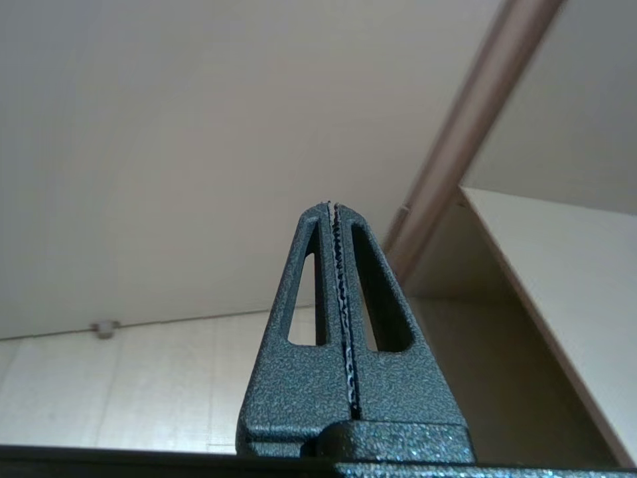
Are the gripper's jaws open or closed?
Closed
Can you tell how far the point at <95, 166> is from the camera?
61.6 centimeters or so.
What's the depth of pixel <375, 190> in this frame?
Approximately 81.7 centimeters.
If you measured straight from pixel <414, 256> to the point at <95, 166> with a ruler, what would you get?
Straight line: 64.2 centimeters.
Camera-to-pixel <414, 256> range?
The camera is 93.3 centimeters from pixel <414, 256>.
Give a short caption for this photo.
Dark gripper against pale surfaces
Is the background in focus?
No, the background is blurry.
